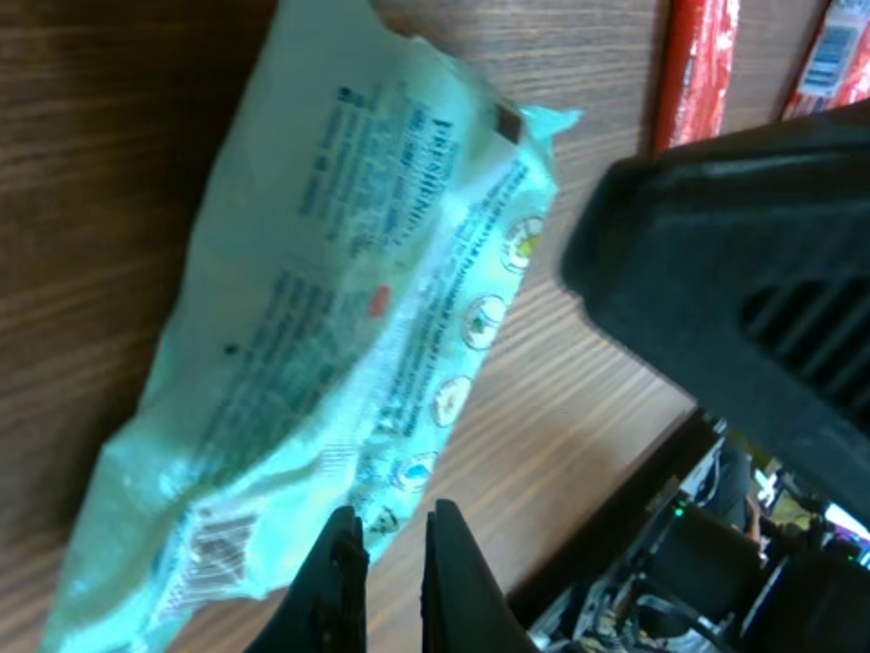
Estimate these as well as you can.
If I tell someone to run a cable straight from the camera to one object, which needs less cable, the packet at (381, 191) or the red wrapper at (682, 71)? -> the packet
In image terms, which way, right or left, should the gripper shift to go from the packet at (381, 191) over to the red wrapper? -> right
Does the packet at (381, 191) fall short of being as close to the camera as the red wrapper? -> no
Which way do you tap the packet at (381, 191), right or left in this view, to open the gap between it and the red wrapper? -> left
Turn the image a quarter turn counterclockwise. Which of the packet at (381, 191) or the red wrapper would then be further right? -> the packet
